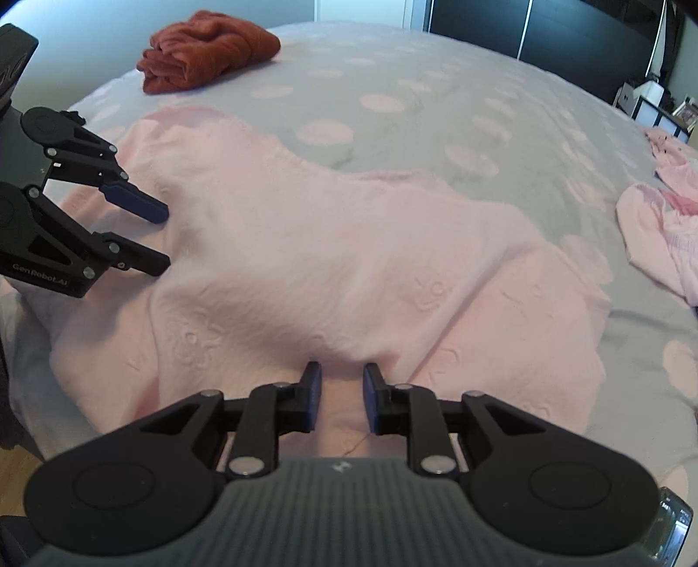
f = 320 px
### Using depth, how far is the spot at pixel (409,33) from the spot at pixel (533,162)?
around 113.9 cm

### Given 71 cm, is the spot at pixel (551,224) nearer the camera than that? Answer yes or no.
yes

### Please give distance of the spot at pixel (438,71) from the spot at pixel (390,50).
around 23.7 cm

